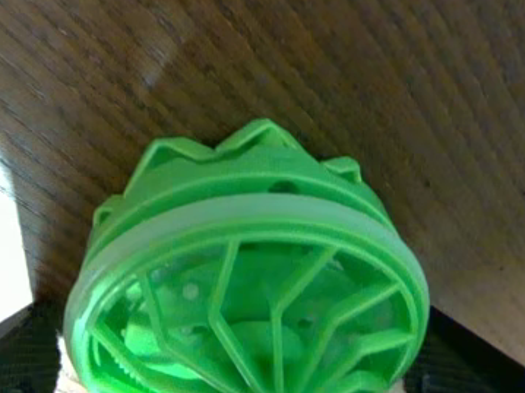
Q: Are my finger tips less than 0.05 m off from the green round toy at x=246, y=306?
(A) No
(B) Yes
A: (B)
